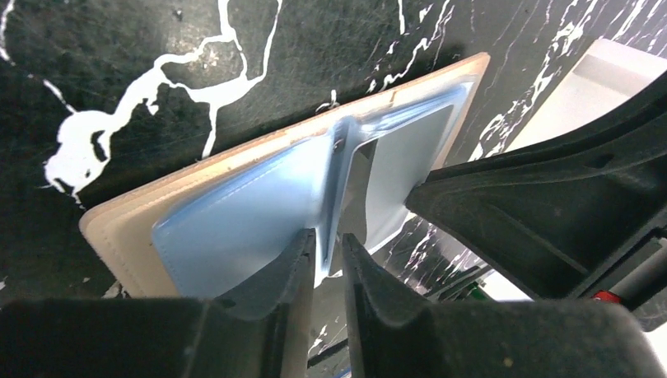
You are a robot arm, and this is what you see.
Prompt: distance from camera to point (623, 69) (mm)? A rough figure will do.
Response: 236 mm

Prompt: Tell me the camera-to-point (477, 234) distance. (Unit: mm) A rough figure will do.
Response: 168 mm

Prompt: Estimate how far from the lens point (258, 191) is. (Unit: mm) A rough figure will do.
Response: 108 mm

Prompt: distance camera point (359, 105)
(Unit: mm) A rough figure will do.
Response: 122 mm

